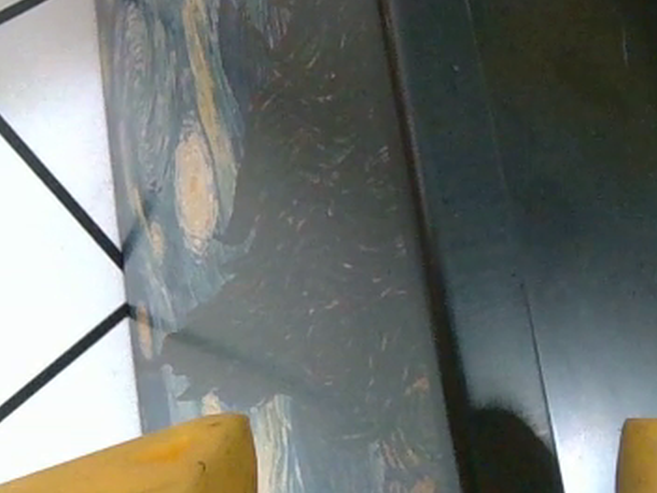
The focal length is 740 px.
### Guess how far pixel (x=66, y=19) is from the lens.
About 26.1 centimeters.

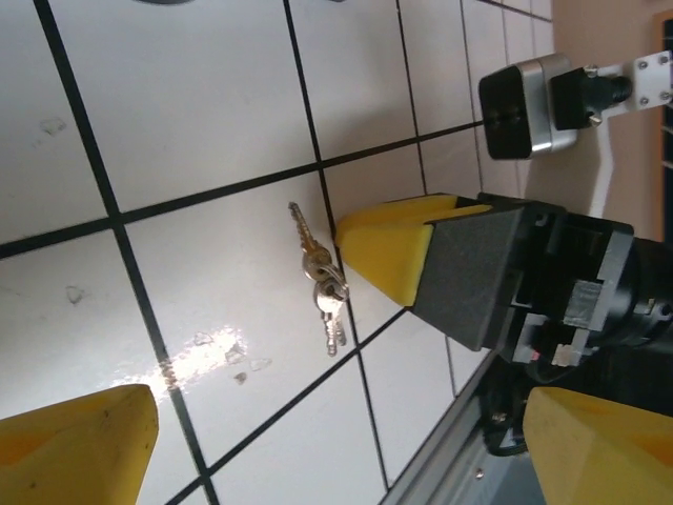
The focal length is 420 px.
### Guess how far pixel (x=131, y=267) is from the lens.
About 13.5 centimeters.

